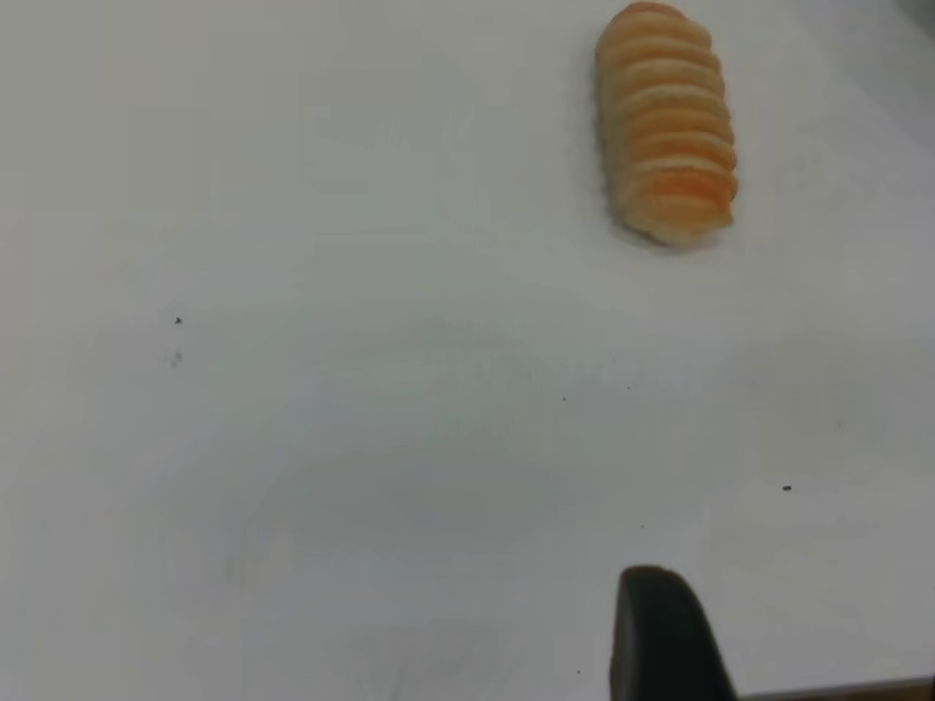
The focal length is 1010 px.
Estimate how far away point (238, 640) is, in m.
0.427
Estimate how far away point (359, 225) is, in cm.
52.6
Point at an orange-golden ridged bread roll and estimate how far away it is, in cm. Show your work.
Position in the image: (661, 91)
Edges: (601, 129), (729, 116)
Span in the image = √((729 − 601)² + (129 − 116)²) = 129 px
Physical span ≈ 6.4 cm
Depth = focal length × physical span ÷ span in the image = 1010 × 6.4 ÷ 129 = 50.1 cm
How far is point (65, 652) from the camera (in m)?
0.424
